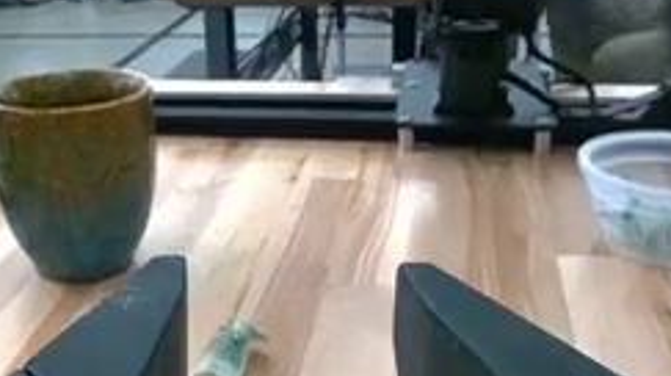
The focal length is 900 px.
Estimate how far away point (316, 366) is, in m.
0.449
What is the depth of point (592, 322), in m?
0.471
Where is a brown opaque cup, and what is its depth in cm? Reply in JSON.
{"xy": [64, 117], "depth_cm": 49.7}
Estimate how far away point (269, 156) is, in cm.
74.9
